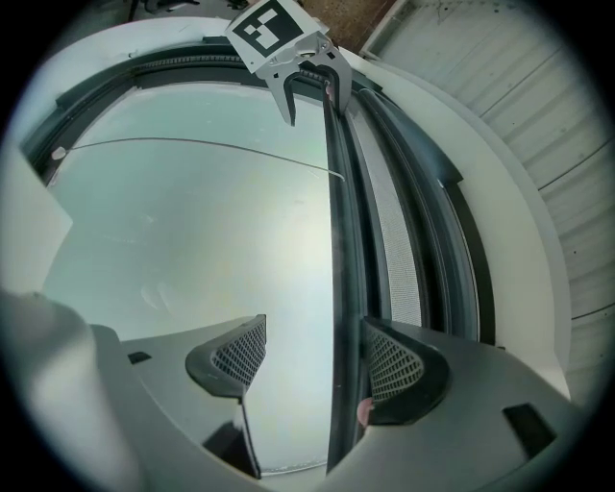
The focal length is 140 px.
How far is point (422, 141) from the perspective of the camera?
42.9 cm

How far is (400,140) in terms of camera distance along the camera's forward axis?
180mm

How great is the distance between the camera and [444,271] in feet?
0.38

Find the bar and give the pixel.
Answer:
[345, 251]

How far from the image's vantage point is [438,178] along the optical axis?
1.868 ft
